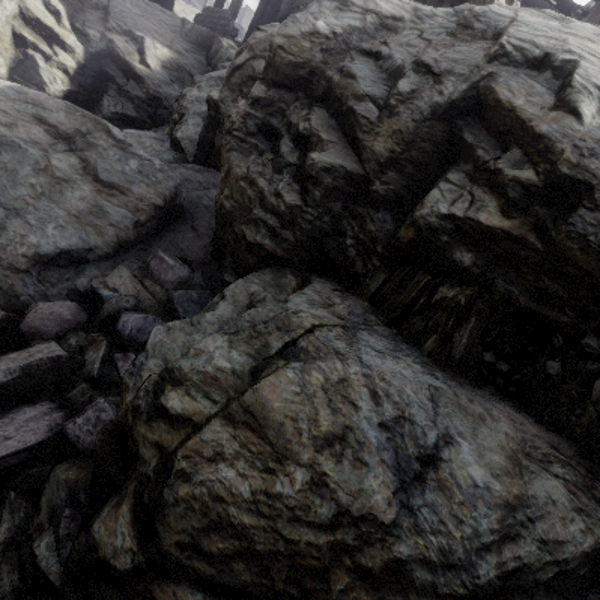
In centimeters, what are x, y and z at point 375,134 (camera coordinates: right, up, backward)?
(74, 167, -539)

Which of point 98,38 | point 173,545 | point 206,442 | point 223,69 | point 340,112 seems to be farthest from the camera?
point 98,38

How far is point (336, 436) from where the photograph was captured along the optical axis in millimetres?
2975

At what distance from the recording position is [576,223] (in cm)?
394

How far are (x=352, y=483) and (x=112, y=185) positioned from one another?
6175 millimetres

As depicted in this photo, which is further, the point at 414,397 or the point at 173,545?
the point at 414,397

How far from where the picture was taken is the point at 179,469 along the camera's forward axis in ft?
9.36

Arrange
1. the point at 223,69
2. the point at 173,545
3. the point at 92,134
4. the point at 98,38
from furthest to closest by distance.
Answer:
the point at 98,38
the point at 223,69
the point at 92,134
the point at 173,545

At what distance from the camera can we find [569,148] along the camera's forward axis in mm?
4125

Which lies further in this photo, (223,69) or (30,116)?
(223,69)

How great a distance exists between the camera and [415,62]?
538cm

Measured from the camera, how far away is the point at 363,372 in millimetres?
3507

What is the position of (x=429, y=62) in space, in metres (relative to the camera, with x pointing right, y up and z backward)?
(1.24, 2.30, -5.31)

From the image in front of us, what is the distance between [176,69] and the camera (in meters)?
16.6

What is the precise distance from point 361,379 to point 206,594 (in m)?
1.73

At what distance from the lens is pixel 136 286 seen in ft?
21.4

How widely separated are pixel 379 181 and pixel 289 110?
1902mm

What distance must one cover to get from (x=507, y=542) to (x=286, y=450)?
4.92 ft

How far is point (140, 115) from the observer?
1577 cm

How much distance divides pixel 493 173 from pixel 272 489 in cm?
328

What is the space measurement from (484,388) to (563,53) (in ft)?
10.3

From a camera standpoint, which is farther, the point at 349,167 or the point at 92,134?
the point at 92,134

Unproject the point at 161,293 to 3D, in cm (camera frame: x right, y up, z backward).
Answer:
(-191, 5, -649)
